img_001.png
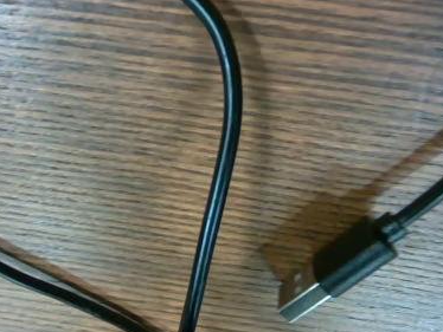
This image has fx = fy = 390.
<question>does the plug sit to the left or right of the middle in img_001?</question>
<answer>right</answer>
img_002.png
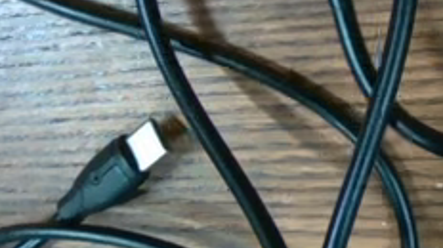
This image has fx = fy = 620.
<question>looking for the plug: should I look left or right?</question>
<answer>left</answer>
